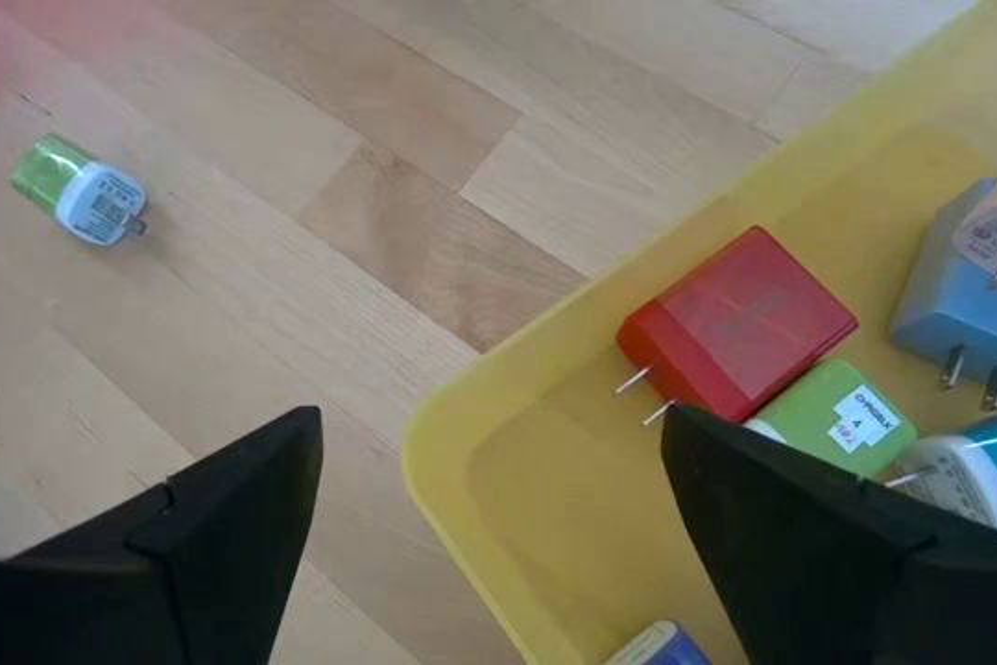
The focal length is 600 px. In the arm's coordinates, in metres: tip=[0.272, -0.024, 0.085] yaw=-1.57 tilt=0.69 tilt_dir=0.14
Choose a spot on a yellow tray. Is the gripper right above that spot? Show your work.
Yellow tray: at (484, 460)
Going straight down, the gripper lands at: (512, 483)
Offset right in the image ≈ -0.009 m
Offset up in the image ≈ 0.007 m
Image right, in the arm's axes = (cos(yaw), sin(yaw)) = (cos(-1.57), sin(-1.57)) = (0.001, -1.000)
Image up, in the arm's axes = (-sin(yaw), cos(yaw)) = (1.000, 0.001)
Move = offset right · image right + offset up · image up = -0.009 · (0.001, -1.000) + 0.007 · (1.000, 0.001) = (0.007, 0.009) m
Target = tip + move = (0.272, -0.024) + (0.007, 0.009) = (0.279, -0.015) m
Length of the move = √(0.007² + 0.009²) = 0.011 m
Lined up (within 0.02 m)? 0.011 < 0.02, so yes
